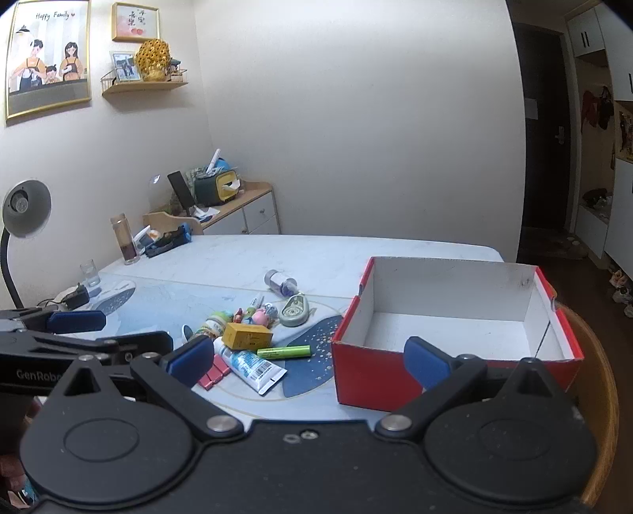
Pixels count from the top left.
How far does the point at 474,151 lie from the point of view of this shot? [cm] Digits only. 109.0
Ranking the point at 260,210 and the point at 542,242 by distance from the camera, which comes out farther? point at 542,242
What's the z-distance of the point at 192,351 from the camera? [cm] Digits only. 10.1
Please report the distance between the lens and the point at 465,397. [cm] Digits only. 7.1
